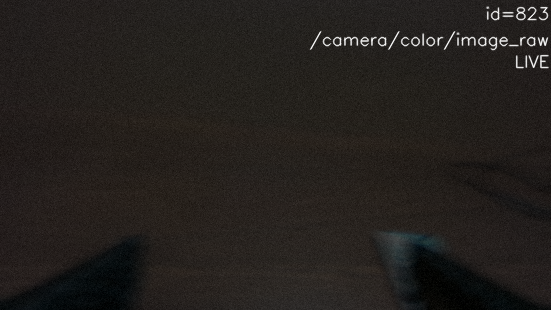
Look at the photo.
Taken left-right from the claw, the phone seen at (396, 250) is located 5.8 inches to the right.
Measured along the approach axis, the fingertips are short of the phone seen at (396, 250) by 7.2 inches.
